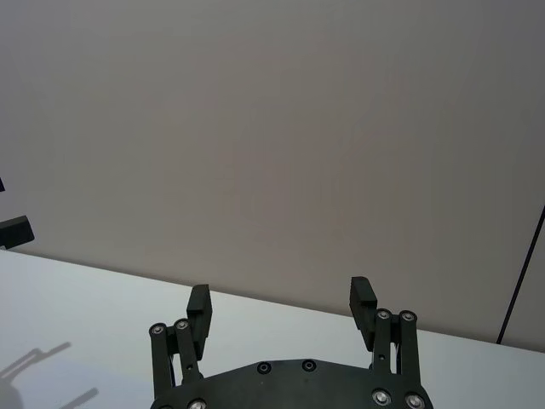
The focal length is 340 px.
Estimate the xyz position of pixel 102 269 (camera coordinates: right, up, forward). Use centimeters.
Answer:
(-28.1, -10.6, 54.3)

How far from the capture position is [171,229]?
50.6cm

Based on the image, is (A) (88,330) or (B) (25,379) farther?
(A) (88,330)

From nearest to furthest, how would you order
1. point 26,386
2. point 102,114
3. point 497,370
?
point 26,386 < point 497,370 < point 102,114

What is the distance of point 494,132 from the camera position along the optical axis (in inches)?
14.34

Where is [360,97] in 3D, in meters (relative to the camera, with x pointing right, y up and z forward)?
(0.099, 0.123, 0.384)

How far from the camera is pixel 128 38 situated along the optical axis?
1.388 feet

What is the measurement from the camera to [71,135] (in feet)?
1.61

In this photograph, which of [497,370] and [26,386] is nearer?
[26,386]

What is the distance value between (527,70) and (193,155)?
0.39m

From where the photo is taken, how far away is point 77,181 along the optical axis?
51.6 centimetres

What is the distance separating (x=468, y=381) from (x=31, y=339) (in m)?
0.52

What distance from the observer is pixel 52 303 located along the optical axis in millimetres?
459

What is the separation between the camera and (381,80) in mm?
372

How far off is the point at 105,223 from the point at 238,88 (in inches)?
12.19

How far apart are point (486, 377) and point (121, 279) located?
51.1 cm

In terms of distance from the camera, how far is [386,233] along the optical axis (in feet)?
1.42

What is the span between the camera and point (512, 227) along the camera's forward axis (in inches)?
15.47

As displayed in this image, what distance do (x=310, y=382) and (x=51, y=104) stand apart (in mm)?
544

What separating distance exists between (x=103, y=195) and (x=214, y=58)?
0.897 ft

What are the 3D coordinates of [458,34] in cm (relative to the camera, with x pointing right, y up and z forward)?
(18.9, 17.4, 33.9)

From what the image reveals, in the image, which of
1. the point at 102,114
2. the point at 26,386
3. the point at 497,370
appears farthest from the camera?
the point at 102,114
